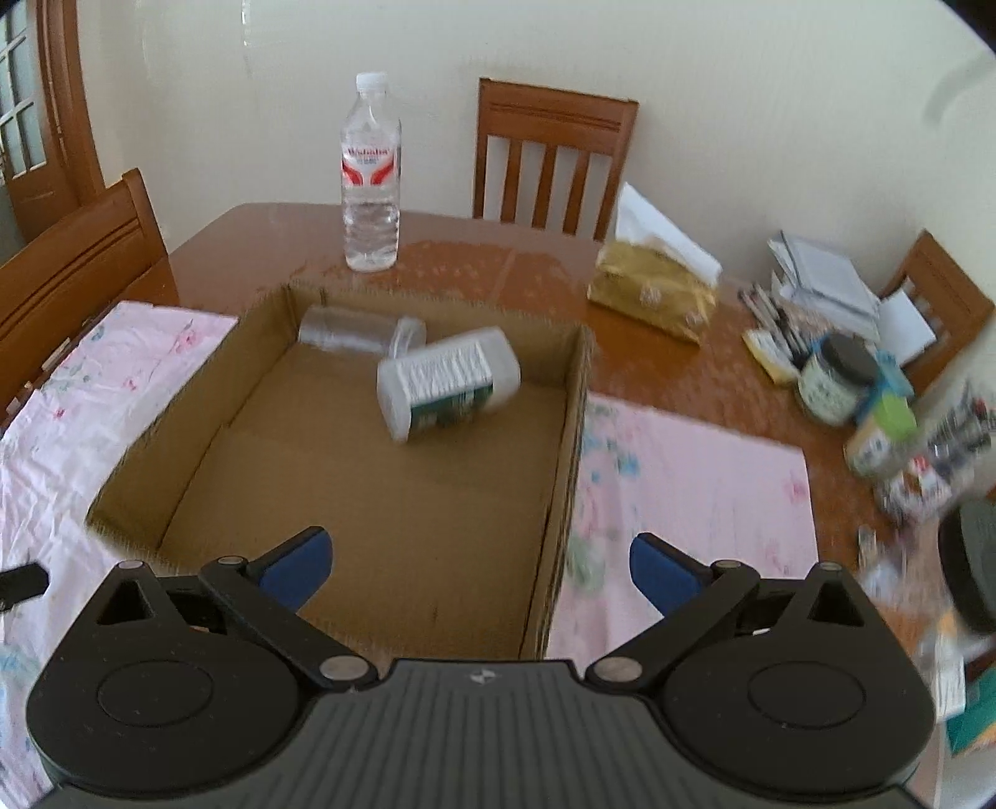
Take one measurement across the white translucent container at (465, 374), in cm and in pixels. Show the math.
True span ≈ 5.3 cm
Edges: (434, 343), (462, 420)
Apparent span = √((462 − 434)² + (420 − 343)²) = 82 px
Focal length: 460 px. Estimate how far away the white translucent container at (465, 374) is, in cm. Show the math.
Depth = focal length × true span ÷ apparent span = 460 × 5.3 ÷ 82 = 29.7 cm
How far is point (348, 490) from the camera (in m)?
0.286
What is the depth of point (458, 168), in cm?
111.6
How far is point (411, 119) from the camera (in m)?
1.027
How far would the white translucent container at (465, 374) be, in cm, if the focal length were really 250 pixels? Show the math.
Depth = focal length × true span ÷ apparent span = 250 × 5.3 ÷ 82 = 16.2 cm
